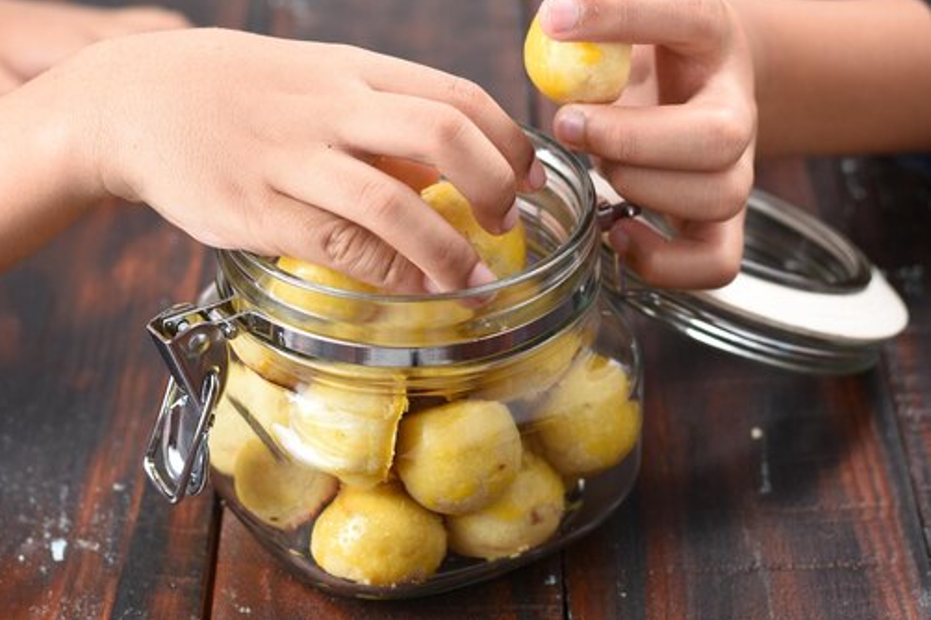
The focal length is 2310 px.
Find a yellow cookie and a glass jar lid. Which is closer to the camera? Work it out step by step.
Yellow cookie: at (377, 537), depth ≈ 54.8 cm
Glass jar lid: at (779, 294), depth ≈ 62.5 cm
Depths: 54.8 < 62.5
Answer: yellow cookie
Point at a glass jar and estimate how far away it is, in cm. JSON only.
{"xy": [410, 409], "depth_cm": 54.8}
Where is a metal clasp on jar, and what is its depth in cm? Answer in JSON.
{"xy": [188, 394], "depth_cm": 56.1}
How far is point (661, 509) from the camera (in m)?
0.60
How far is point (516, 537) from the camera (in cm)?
56.1
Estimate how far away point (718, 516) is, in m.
0.60
